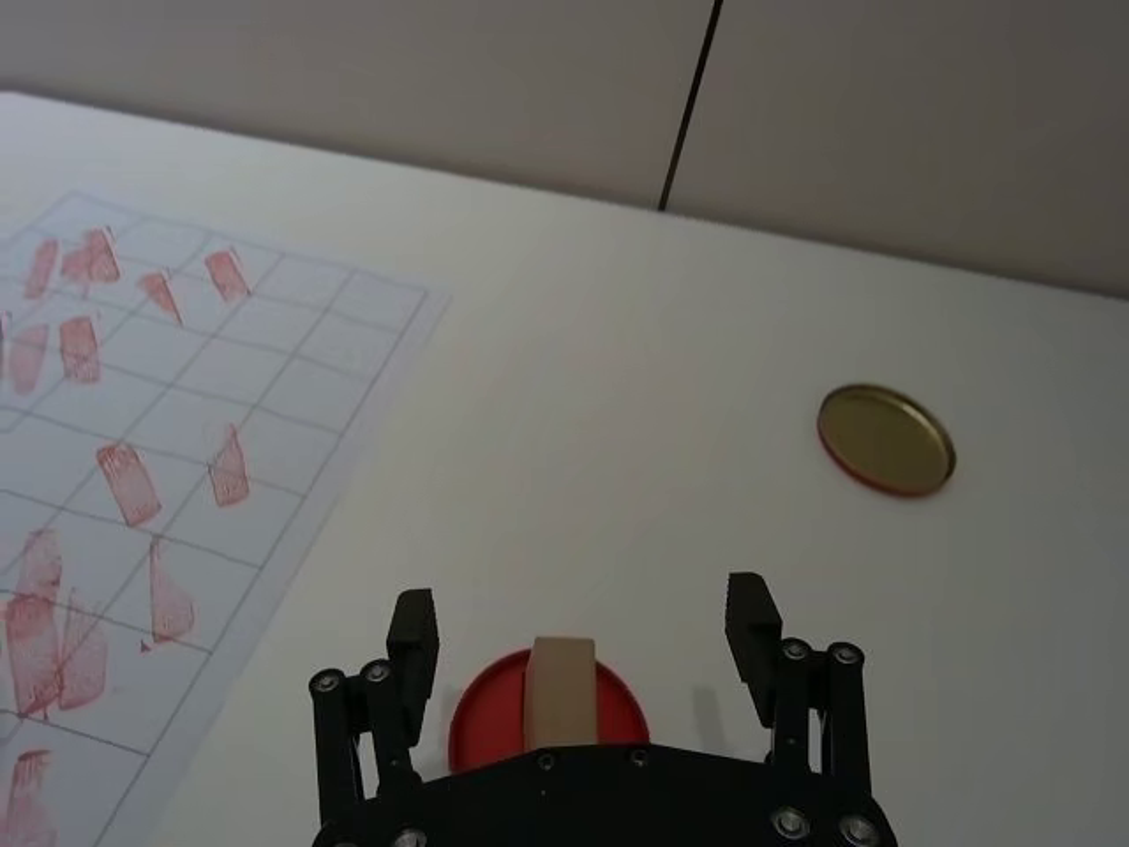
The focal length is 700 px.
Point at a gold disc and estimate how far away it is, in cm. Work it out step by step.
Location: (886, 440)
Edges: (821, 408), (952, 474)
Span in pixels = sqrt((952 - 821)^2 + (474 - 408)^2) = 147 px
Real span: about 6.5 cm
Distance from the camera = focal length * real span / span in pixels = 700 * 6.5 / 147 = 31.0 cm
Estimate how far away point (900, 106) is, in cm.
36.4
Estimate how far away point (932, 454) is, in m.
0.322
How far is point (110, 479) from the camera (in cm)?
25.8
